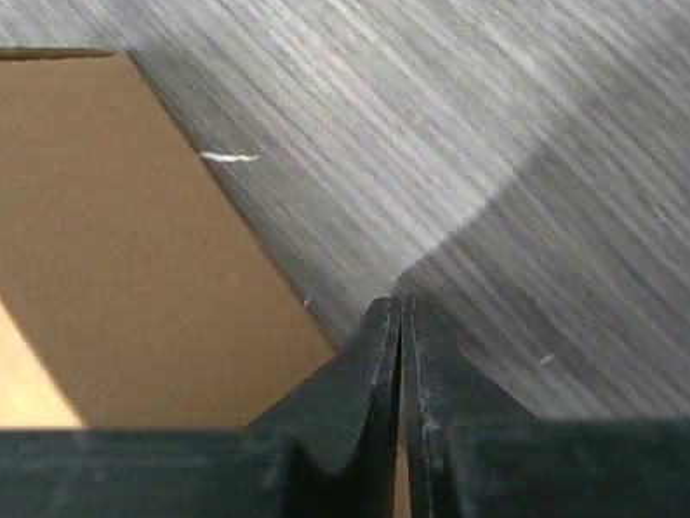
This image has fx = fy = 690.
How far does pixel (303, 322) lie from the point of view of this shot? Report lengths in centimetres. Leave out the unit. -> 16.4
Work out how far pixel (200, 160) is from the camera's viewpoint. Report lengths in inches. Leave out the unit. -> 6.6
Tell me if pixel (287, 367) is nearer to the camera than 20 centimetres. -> Yes.
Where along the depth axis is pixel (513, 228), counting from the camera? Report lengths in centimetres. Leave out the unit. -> 13.6
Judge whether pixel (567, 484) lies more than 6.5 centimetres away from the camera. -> No.
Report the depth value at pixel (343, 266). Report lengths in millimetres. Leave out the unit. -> 158
